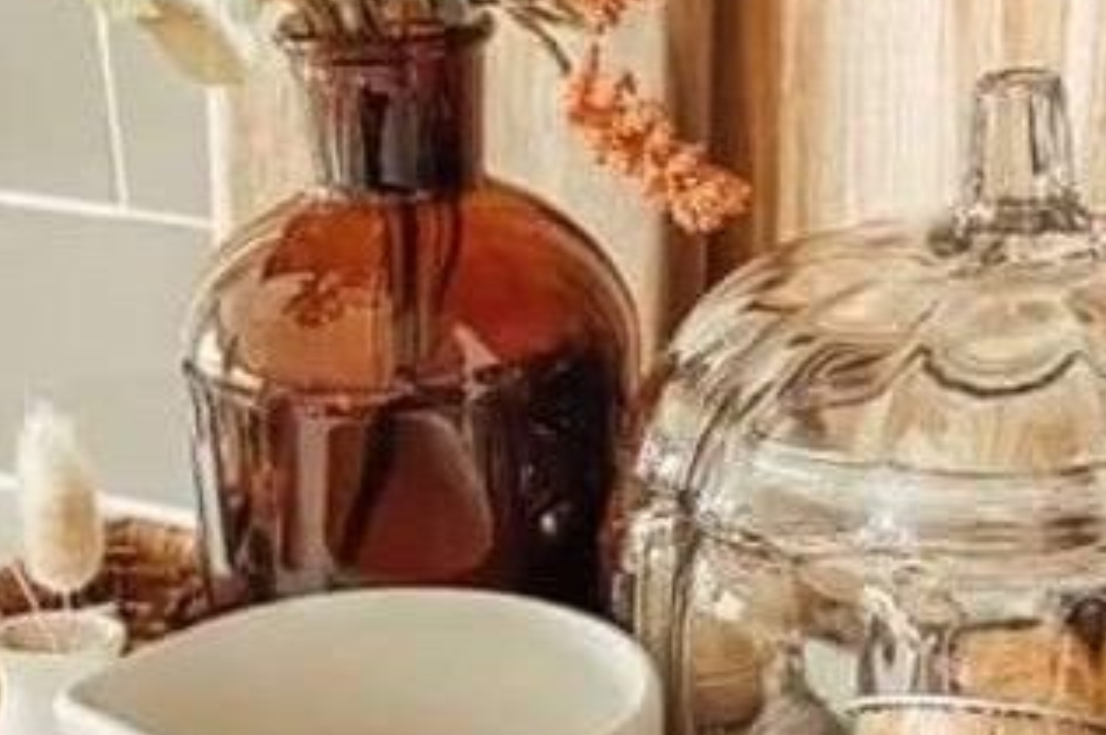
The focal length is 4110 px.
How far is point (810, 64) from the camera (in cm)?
95.8
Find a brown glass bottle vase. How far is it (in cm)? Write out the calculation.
Location: (407, 351)
Edges: (407, 29), (407, 575)
Span in pixels = 575 - 29 = 546 px
True span ~ 11.7 cm
Distance from the camera = focal length * true span / span in pixels = 4110 * 11.7 / 546 = 88.1 cm
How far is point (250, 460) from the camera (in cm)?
89.0
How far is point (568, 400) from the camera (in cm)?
89.4
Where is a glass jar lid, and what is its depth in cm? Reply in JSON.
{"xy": [1048, 376], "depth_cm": 81.8}
